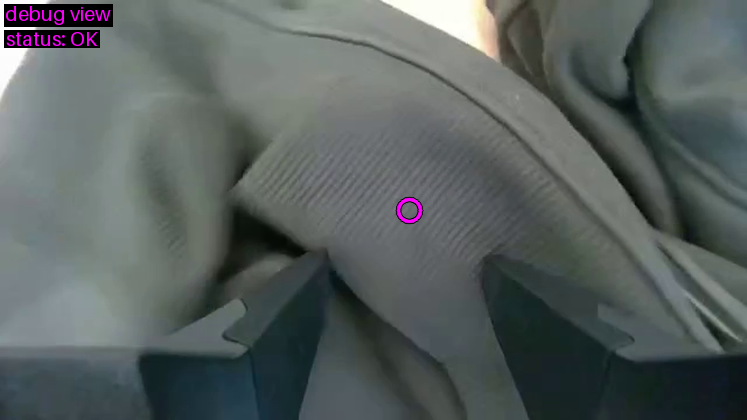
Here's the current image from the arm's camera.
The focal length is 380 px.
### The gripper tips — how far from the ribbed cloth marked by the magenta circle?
Roughly 0.021 m

